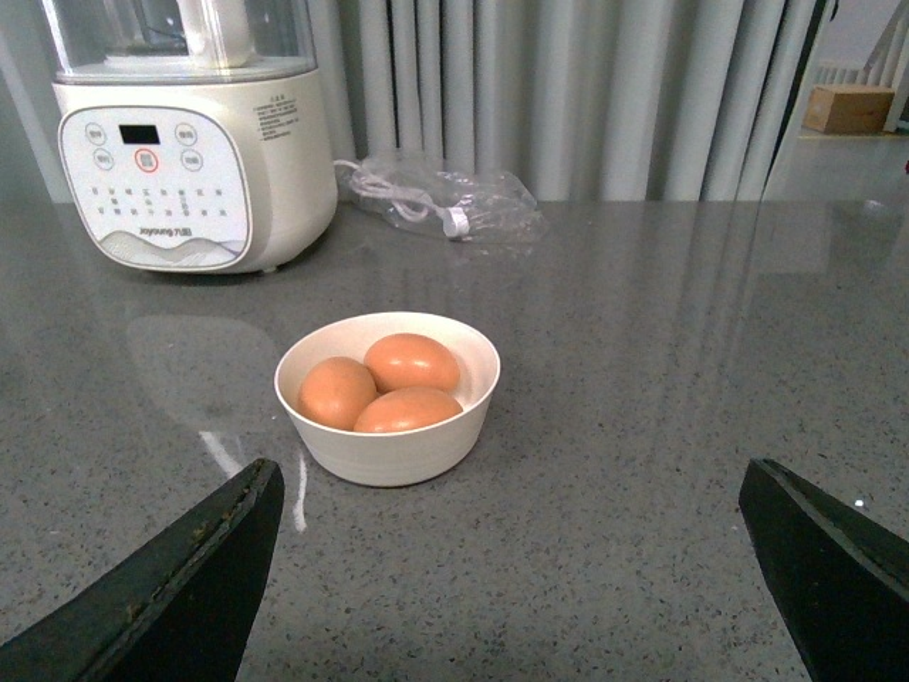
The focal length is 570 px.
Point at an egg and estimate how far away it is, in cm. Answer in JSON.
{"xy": [412, 408], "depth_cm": 27.4}
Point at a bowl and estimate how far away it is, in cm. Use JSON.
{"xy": [384, 461], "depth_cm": 26.6}
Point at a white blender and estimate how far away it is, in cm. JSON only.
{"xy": [196, 152], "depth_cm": 42.9}
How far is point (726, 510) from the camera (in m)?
0.27
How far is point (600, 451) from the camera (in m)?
0.31
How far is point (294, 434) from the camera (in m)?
0.32
